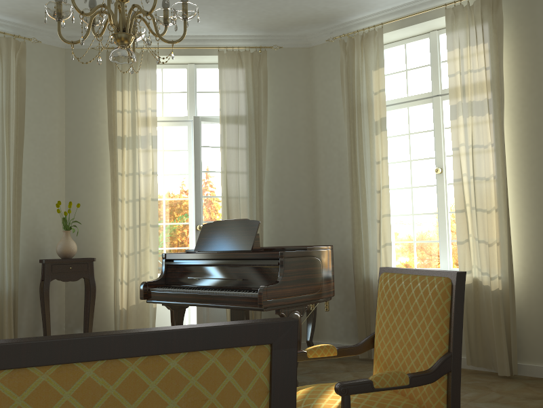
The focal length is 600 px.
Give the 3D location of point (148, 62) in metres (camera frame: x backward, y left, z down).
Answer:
(-6.74, 1.38, -1.59)

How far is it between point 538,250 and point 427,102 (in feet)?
6.44

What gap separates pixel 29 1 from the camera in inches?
228

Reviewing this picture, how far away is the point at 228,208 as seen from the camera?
259 inches

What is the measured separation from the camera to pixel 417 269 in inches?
108

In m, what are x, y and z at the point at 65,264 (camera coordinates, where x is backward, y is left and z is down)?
(-6.25, 2.12, 0.62)

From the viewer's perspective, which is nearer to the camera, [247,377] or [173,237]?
[247,377]

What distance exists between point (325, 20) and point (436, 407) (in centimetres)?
491

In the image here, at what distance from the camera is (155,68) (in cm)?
674

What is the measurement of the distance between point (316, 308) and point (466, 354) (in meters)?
1.60

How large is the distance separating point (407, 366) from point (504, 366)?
2.98 metres

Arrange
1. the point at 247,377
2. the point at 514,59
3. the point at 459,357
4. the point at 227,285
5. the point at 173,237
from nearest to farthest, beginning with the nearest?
1. the point at 247,377
2. the point at 459,357
3. the point at 227,285
4. the point at 514,59
5. the point at 173,237

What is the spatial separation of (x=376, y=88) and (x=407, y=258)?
72.0 inches

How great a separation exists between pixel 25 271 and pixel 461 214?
4.47m

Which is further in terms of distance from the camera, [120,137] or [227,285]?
[120,137]

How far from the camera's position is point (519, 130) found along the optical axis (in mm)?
5344

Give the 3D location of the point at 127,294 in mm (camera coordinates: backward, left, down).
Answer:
(-6511, 1542, 975)

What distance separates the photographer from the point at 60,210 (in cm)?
672

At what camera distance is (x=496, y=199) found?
5.28 m

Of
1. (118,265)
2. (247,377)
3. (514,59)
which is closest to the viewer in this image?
(247,377)

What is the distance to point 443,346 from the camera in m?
2.44

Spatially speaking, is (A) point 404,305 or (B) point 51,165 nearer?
(A) point 404,305

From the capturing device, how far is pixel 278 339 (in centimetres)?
110
